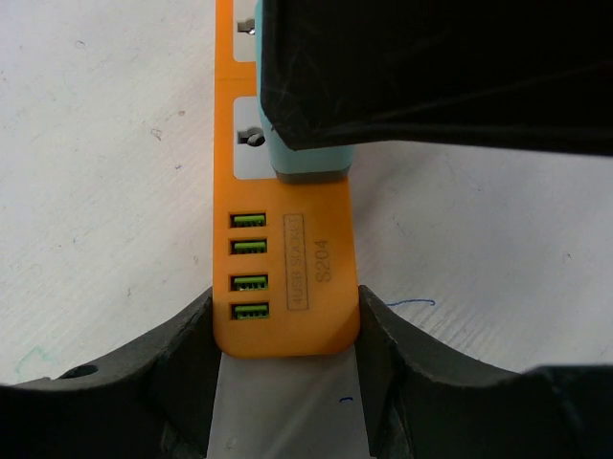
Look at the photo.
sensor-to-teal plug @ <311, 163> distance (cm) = 11.7
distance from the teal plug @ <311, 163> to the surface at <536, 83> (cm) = 8.0
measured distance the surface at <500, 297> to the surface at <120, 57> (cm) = 20.7
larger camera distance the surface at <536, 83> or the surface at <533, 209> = surface at <533, 209>
